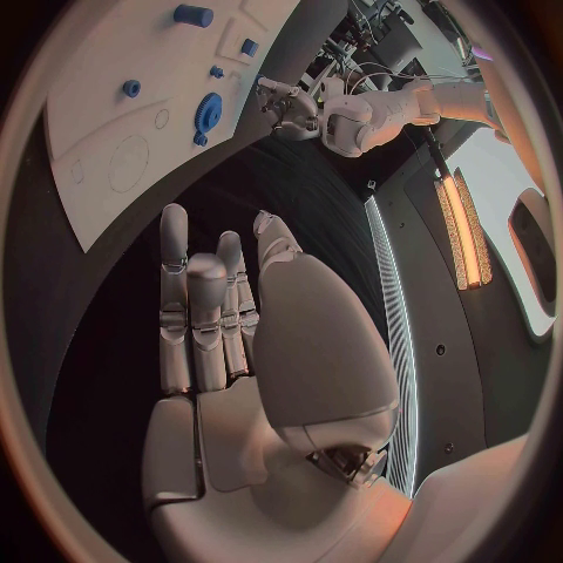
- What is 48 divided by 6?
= 48 divided by 6 is 8.
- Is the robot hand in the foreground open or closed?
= It is open.
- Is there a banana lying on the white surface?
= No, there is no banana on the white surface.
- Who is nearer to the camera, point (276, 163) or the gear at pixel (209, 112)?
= gear at pixel (209, 112)
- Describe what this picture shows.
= A fisheye view shows a grey robot hand in front, with a white board holding blue parts at the upper left and another robot arm near the top.
